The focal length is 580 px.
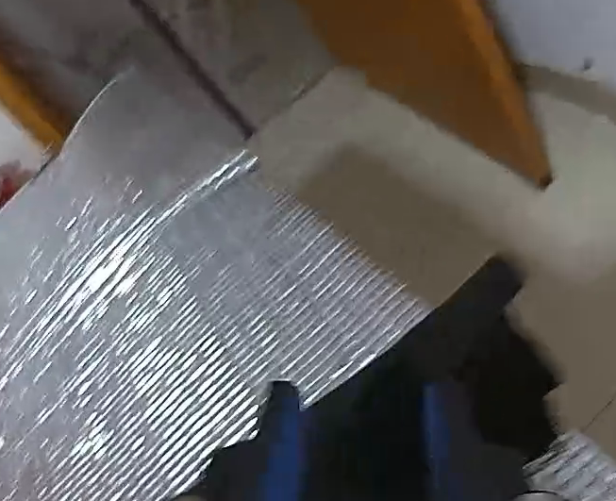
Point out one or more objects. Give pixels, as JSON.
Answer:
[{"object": "black garment", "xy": [487, 343]}]

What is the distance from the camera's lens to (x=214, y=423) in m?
0.258

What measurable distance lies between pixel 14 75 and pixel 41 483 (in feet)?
4.431

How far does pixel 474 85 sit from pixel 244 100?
102.5 centimetres

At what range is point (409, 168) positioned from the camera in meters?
1.412

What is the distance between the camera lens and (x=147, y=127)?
0.531 meters

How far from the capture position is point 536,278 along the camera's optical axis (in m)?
1.028

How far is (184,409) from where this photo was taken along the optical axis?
27.5cm

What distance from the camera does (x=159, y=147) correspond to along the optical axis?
0.484m

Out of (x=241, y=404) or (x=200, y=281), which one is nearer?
(x=241, y=404)

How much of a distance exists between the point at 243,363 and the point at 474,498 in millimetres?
201

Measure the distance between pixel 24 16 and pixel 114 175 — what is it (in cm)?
130.6

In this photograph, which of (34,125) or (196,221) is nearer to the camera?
(196,221)

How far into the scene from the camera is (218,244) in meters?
0.343

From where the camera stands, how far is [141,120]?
557 mm

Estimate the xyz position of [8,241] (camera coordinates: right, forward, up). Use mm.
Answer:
(-335, 592, 10)

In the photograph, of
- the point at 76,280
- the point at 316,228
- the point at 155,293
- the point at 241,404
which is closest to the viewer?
the point at 241,404

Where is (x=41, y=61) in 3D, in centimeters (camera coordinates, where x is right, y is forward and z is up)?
(-80.2, 154.6, 55.1)
